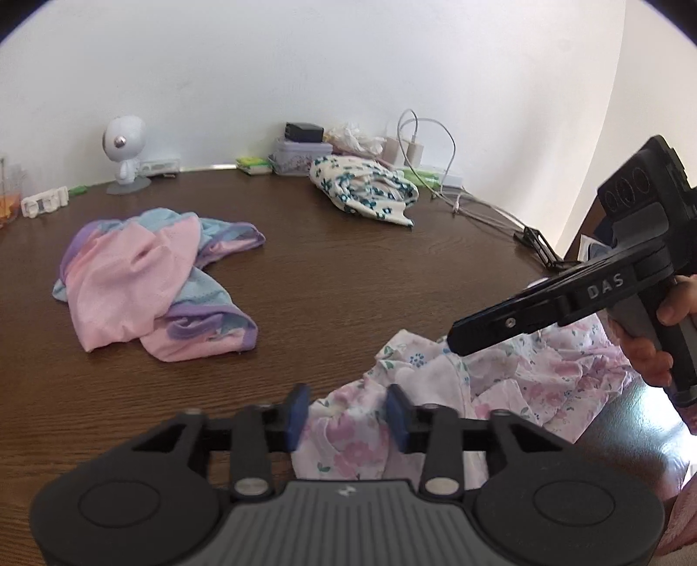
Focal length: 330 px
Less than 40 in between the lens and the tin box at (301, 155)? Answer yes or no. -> yes
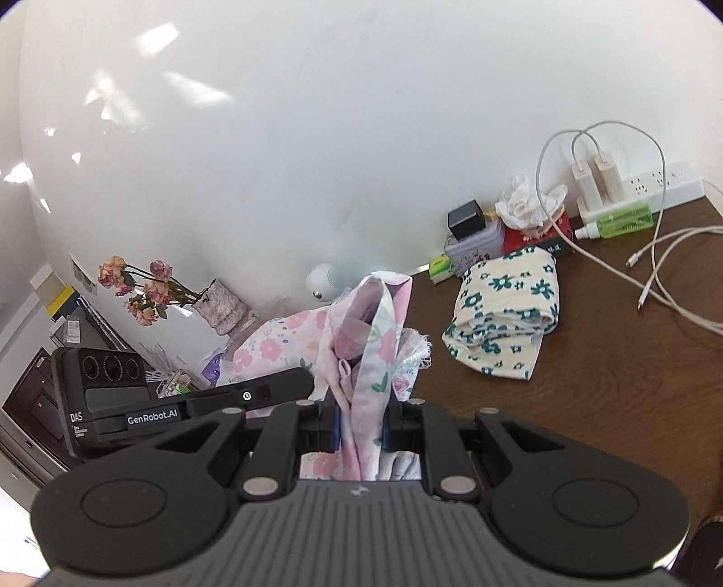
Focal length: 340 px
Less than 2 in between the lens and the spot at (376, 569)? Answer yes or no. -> yes
